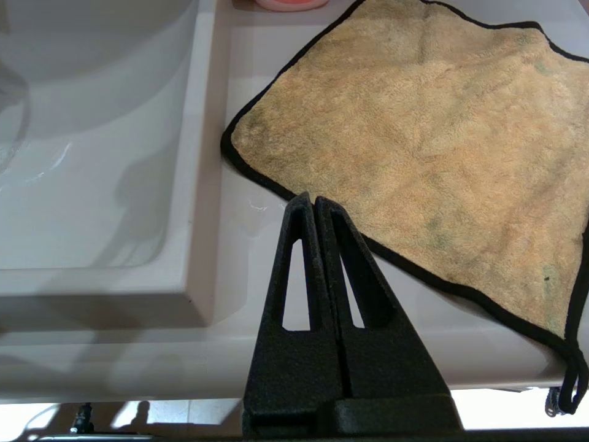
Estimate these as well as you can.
- Could you estimate how far the towel at (440,148) is from the camera?
- Around 0.322 metres.
- Looking at this photo, what's the depth of the counter at (237,245)?
- Its depth is about 0.288 metres.
- Depth comparison between the spot at (231,325) and the spot at (27,248): which is farther?
- The spot at (27,248) lies farther out.
- How far from the camera would you say the spot at (160,339) is?
- Maybe 0.256 metres.
- Kindly provide the distance between the counter at (237,245) and the towel at (440,148).
- ~0.181 metres
